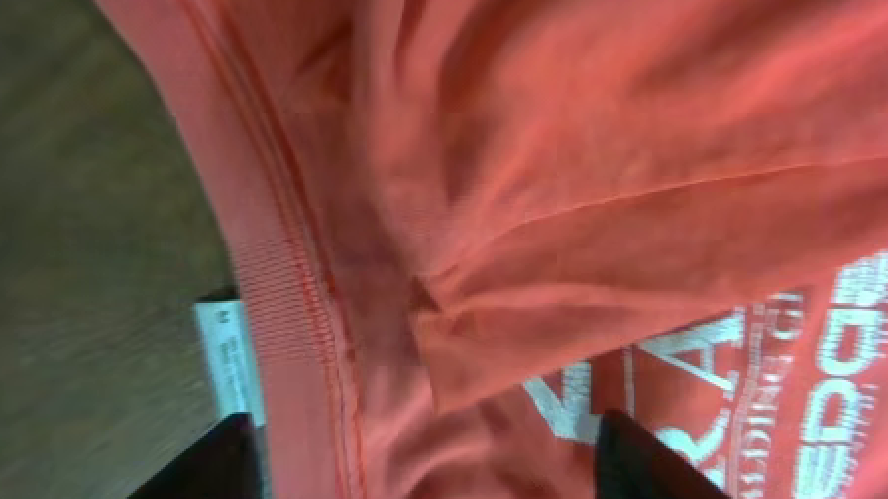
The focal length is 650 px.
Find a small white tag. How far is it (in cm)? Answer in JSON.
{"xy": [221, 315], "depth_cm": 15.8}
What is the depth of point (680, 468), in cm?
7.4
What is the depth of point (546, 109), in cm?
13.6
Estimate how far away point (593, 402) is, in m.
0.159
